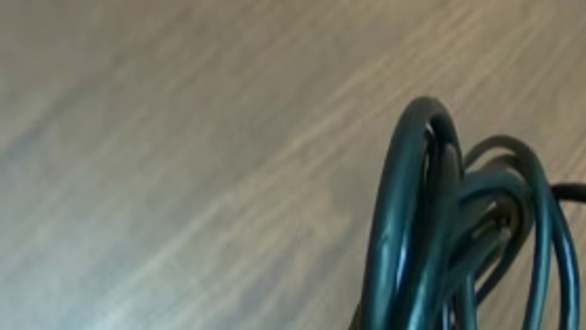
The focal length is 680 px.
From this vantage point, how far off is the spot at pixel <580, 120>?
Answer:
The camera is 0.554 m from the spot at pixel <580, 120>.
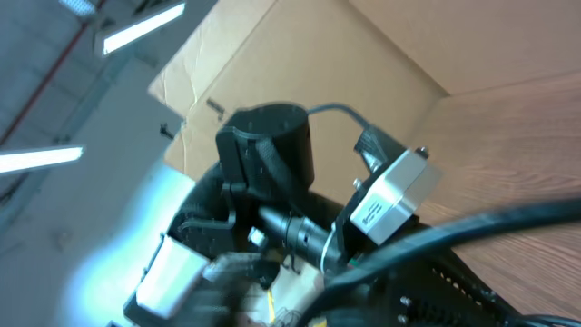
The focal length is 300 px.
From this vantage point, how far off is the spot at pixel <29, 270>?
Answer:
The camera is 3.628 m from the spot at pixel <29, 270>.
